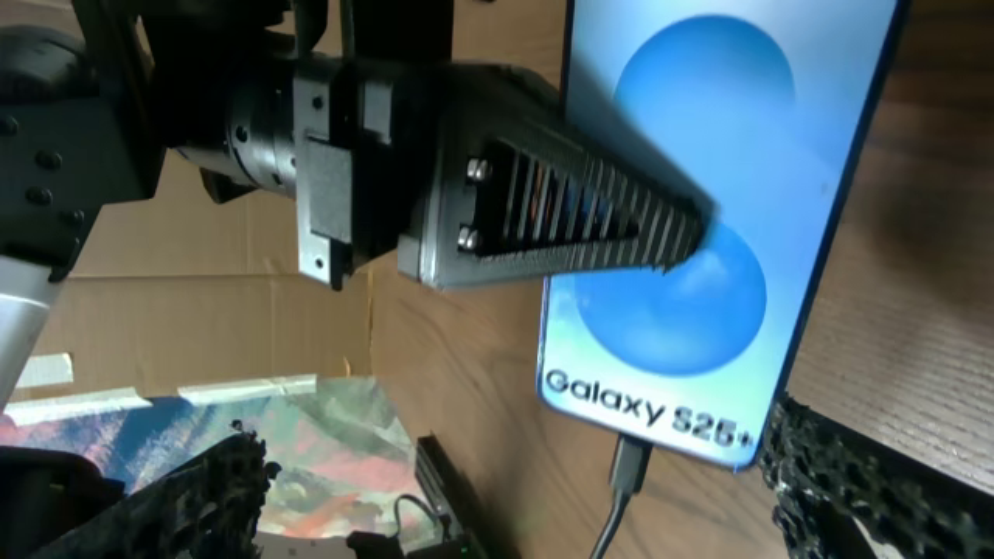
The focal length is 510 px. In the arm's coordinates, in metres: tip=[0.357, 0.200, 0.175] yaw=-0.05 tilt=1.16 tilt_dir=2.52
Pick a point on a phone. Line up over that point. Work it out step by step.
Phone: at (722, 87)
Spot straight below the gripper: (957, 398)
Gap right in the picture ≈ 0.006 m, ignoring height (the point only appears left of the landing spot because of the viewpoint)
Gap up in the picture ≈ 0.084 m
Picture right, in the arm's axes = (cos(yaw), sin(yaw)) = (cos(-0.05), sin(-0.05)) = (0.999, -0.050)
Picture up, in the arm's axes = (-sin(yaw), cos(yaw)) = (0.050, 0.999)
Move = gap right × picture right + gap up × picture up = 0.006 × (0.999, -0.050) + 0.084 × (0.050, 0.999) = (0.010, 0.084) m
New position = tip + move = (0.357, 0.200) + (0.010, 0.084) = (0.367, 0.284) m
Distance to move = √(0.010² + 0.084²) = 0.085 m
Lined up to begin with (within 0.02 m)? 0.085 ≥ 0.02, so no
